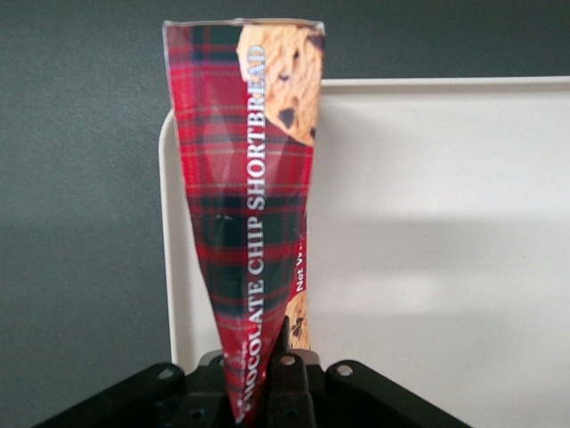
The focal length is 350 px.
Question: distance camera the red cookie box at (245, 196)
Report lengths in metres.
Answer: 0.080 metres

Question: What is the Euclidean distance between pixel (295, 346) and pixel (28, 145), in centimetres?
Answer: 17.6 centimetres

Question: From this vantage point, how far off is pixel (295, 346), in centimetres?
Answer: 15.0 centimetres

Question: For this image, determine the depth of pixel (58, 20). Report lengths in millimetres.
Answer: 180 millimetres

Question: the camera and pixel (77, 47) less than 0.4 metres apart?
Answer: Yes

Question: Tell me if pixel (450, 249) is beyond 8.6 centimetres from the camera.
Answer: Yes

